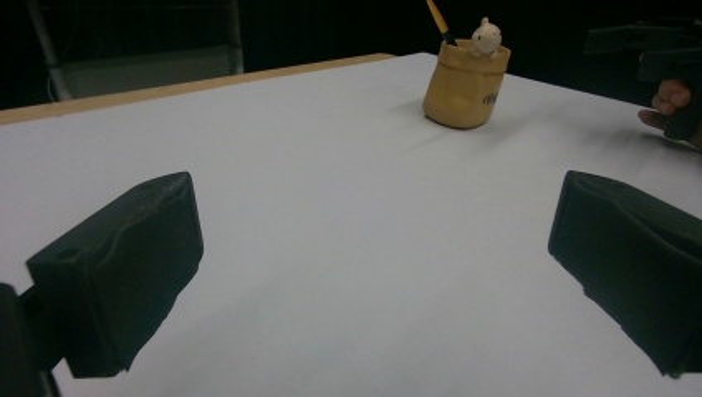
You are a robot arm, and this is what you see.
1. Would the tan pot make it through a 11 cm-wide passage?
Yes
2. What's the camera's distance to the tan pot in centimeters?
35.1
